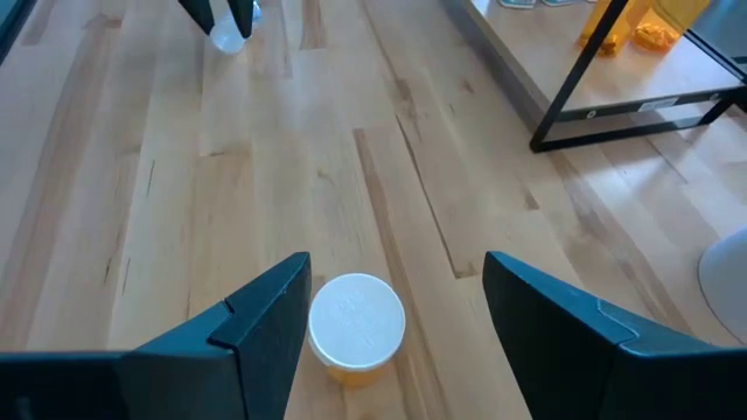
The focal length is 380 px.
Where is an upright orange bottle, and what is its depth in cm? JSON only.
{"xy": [356, 329], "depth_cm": 17.0}
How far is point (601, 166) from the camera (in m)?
0.327
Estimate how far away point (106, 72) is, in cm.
36.5
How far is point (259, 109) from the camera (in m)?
0.346
